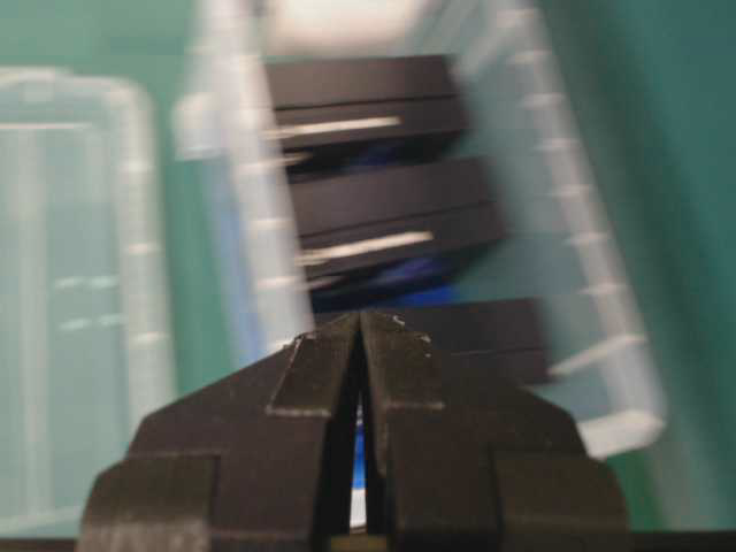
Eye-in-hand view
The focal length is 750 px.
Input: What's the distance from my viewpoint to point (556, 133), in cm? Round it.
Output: Estimated at 43 centimeters.
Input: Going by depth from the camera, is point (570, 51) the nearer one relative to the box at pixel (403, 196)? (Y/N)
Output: N
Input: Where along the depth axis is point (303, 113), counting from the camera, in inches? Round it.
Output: I'd say 17 inches.
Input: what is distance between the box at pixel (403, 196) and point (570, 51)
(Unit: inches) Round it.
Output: 12 inches
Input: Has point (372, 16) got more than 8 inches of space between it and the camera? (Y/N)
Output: Y
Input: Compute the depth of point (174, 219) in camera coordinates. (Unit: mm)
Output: 515 millimeters.
